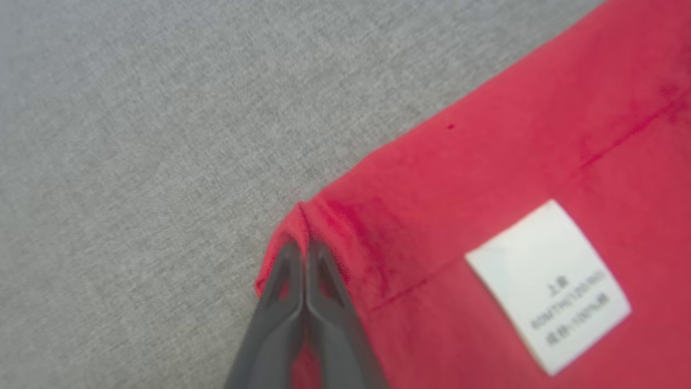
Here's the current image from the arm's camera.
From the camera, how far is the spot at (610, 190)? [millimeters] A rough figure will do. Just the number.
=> 98
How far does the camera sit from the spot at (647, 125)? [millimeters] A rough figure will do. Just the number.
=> 105
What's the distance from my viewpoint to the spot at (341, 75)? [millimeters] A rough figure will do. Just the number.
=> 113
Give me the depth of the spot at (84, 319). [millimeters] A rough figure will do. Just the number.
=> 94
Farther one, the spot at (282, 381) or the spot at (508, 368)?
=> spot at (508, 368)
